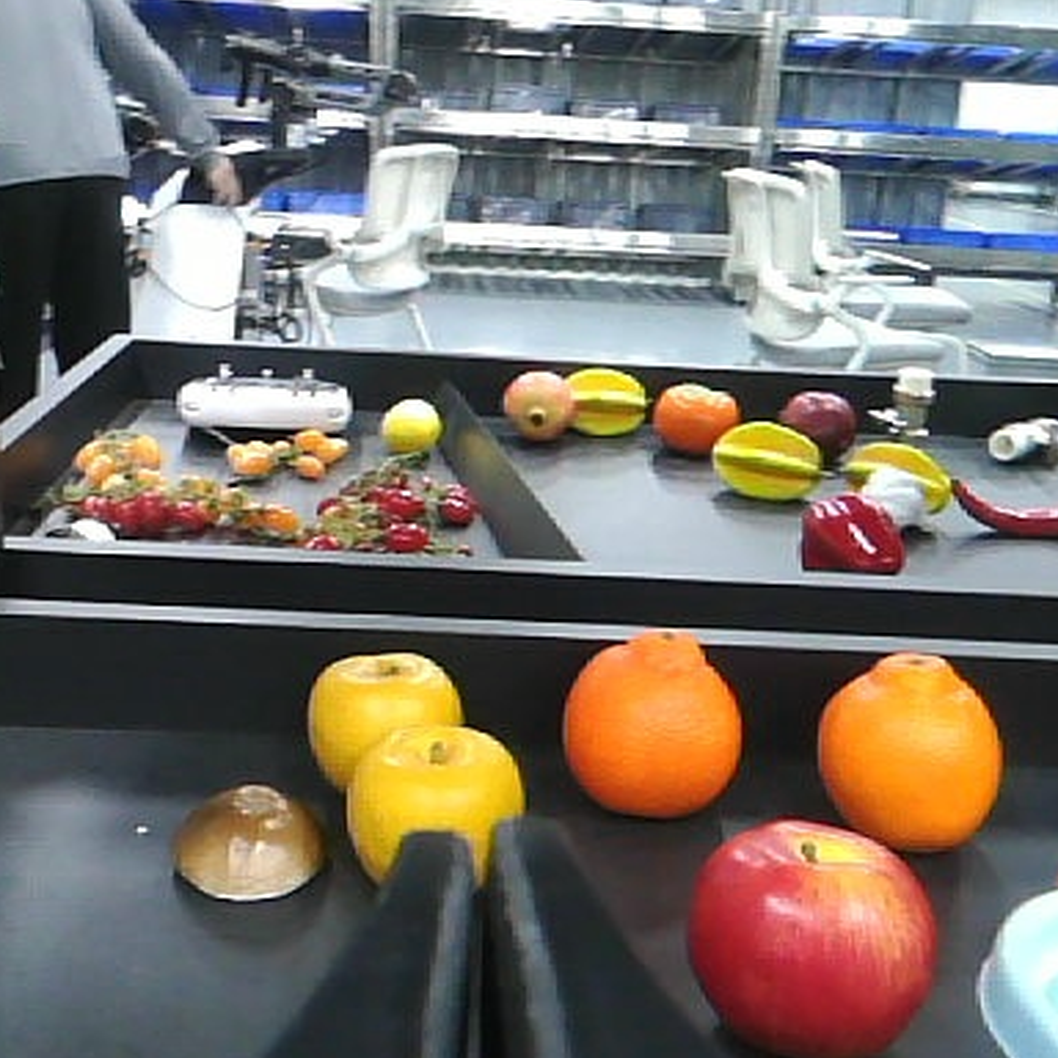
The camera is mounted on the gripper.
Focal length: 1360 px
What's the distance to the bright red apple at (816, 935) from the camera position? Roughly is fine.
50 centimeters
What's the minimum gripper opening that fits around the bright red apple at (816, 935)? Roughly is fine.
9 centimeters
